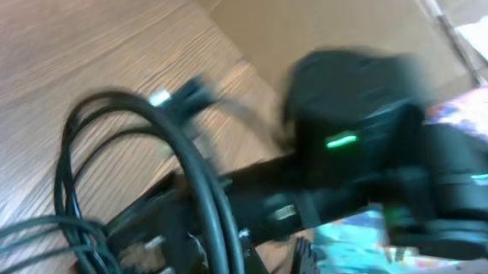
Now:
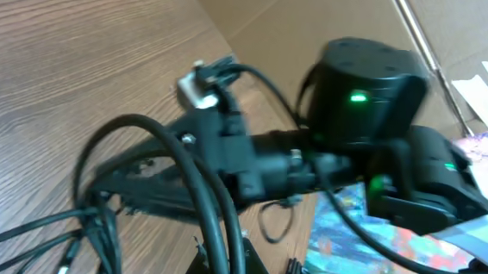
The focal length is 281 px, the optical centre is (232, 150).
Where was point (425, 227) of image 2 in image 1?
moved
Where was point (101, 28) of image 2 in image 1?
[60, 15]
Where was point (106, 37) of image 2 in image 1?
[67, 24]
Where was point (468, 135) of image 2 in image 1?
[479, 85]
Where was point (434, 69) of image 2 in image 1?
[438, 15]
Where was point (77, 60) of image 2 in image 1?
[35, 54]
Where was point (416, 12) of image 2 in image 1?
out of view
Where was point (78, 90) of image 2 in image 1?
[40, 87]
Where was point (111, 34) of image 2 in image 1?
[73, 20]
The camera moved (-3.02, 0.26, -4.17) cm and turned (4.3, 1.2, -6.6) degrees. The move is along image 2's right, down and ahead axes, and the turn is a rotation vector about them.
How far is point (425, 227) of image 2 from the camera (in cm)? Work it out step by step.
Same point in image 1: it moved, so can't triangulate
Depth by eye ≈ 21.3 cm
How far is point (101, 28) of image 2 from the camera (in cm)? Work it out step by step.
Same point in image 1: (60, 15)
Lens distortion: small
Without the rotation = (60, 15) rotated by (-4.3, -1.2, 6.6) degrees = (73, 20)
Parallax in x = 73 - 101 = -28 px
Pixels from centre = 73 - 232 = -159 px
Depth = (focal length · move right - pixels from centre · move ahead) / parallax = (281 · (-3.02) - (-159) · (-4.17)) / (-28) = (-848.62 - 663.03) / (-28) = -1511.65 / (-28) = 54.0 cm
